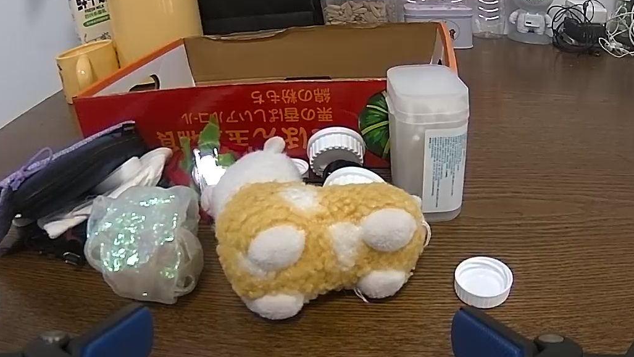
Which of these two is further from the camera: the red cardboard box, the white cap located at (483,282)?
That would be the red cardboard box.
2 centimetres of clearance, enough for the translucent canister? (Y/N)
N
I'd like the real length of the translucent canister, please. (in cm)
9.8 centimetres, roughly.
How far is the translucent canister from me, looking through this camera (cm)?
The translucent canister sits about 24.2 centimetres away.
